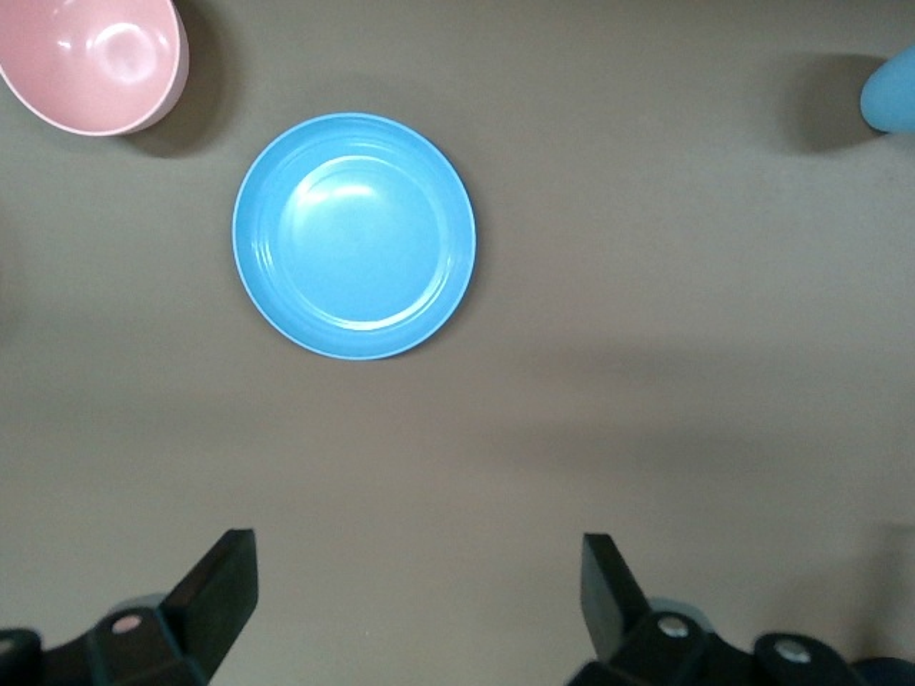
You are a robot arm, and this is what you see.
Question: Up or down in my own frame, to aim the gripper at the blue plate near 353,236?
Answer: It's up.

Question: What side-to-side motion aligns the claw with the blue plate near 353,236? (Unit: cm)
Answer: Roughly 7.7cm left for the blue plate near 353,236.

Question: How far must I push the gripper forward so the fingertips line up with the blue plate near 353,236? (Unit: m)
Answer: 0.324m in the pointing direction.

